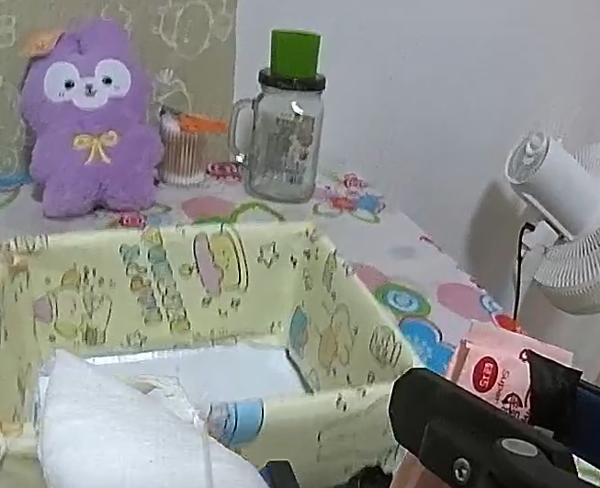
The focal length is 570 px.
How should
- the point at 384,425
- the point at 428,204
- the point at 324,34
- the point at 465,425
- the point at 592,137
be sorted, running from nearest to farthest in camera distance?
the point at 465,425
the point at 384,425
the point at 324,34
the point at 428,204
the point at 592,137

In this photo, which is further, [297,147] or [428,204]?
[428,204]

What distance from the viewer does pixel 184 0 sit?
62.6 cm

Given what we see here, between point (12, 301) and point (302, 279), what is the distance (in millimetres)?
179

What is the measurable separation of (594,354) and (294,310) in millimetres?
1267

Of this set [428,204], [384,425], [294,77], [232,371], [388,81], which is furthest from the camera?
[428,204]

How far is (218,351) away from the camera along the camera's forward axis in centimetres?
36.8

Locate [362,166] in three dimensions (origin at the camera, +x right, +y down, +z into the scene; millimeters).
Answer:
(94, -113, 826)

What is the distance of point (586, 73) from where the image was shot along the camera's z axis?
919 mm

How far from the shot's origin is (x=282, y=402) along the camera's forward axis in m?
0.215

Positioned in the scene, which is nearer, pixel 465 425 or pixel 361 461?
pixel 465 425

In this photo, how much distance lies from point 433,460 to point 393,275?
420 mm

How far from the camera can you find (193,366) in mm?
353

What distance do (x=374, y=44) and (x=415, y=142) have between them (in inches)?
6.64

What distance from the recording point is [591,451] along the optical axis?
12.8 cm

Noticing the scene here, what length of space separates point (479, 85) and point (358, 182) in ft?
0.982

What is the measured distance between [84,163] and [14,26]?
20.7cm

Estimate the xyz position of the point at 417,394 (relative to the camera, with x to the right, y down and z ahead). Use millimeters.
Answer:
(28, 34, 126)

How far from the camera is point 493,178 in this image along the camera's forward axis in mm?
940

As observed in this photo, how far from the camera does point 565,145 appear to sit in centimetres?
97.4

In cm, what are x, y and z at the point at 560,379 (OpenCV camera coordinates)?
(7.0, 3.2, 13.6)

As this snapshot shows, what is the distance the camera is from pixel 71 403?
0.093m

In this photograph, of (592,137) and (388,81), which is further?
(592,137)
